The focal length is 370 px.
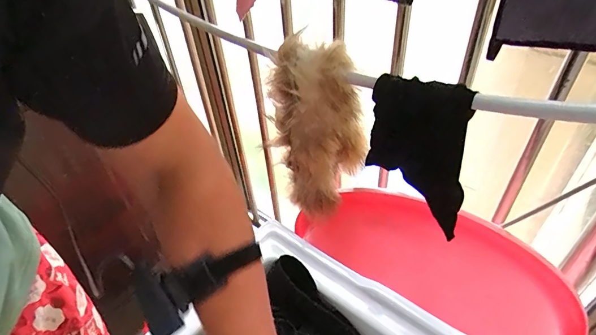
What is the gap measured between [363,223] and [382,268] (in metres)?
0.077

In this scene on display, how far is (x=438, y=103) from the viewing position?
395 millimetres

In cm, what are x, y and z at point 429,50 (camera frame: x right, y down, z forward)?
(24.2, -21.6, 68.5)

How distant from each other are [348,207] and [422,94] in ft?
0.868

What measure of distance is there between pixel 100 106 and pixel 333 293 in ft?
1.155

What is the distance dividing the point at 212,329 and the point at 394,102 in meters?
0.309

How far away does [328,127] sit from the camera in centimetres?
54.1

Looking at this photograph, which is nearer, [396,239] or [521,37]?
[521,37]

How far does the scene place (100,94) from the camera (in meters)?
0.381

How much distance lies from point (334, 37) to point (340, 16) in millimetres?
36

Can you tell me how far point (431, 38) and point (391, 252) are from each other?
0.385 m

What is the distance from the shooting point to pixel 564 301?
0.546m

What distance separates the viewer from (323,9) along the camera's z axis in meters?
0.615

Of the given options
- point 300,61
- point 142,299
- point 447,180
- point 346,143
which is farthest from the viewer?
point 346,143

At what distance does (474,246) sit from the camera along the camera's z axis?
21.34 inches

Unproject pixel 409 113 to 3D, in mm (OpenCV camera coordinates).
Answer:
(126, -61, 422)

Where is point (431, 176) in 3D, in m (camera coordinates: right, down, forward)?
(0.159, 0.011, 0.444)

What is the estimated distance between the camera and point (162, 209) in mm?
335

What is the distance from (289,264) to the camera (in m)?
0.489

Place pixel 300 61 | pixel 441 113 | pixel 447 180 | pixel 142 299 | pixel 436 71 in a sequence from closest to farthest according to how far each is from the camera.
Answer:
pixel 142 299, pixel 441 113, pixel 447 180, pixel 300 61, pixel 436 71

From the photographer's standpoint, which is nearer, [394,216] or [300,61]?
[300,61]

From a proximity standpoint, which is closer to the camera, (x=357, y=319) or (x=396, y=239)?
(x=357, y=319)

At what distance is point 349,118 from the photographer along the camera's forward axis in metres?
0.535
